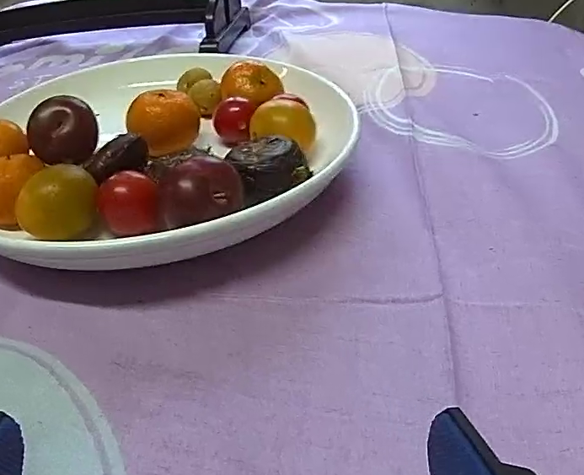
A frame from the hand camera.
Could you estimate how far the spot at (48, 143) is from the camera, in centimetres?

24.9 cm

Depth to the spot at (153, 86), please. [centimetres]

38.3 cm

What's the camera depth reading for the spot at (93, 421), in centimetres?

17.2 cm

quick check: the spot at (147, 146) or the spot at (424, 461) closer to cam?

the spot at (424, 461)

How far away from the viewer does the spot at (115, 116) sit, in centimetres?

36.6 cm

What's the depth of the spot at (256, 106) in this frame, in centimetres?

31.2 cm

